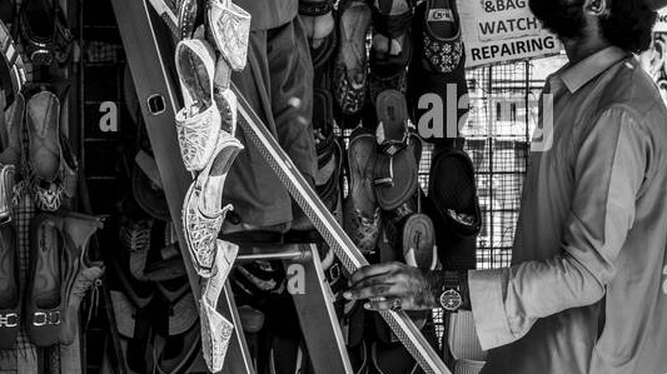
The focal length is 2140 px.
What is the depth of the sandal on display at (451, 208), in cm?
666.8
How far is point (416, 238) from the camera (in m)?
6.602
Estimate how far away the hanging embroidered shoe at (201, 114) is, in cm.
496.1
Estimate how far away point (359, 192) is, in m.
6.539
